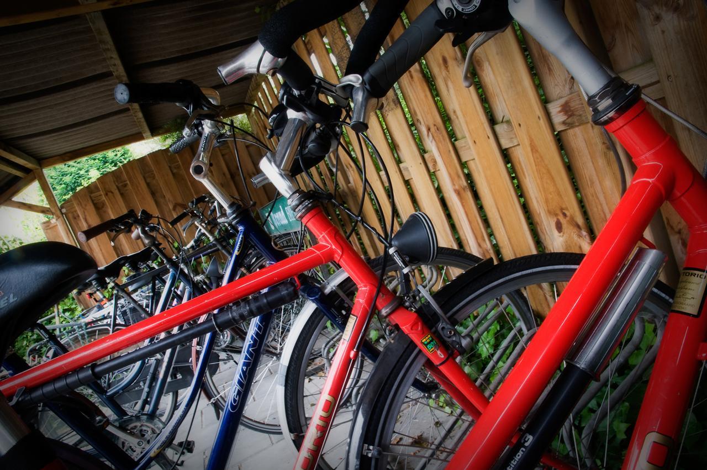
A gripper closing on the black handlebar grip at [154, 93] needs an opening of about three centimetres.
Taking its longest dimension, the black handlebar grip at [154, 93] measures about twelve centimetres.
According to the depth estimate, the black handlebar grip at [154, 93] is seventy centimetres from the camera.
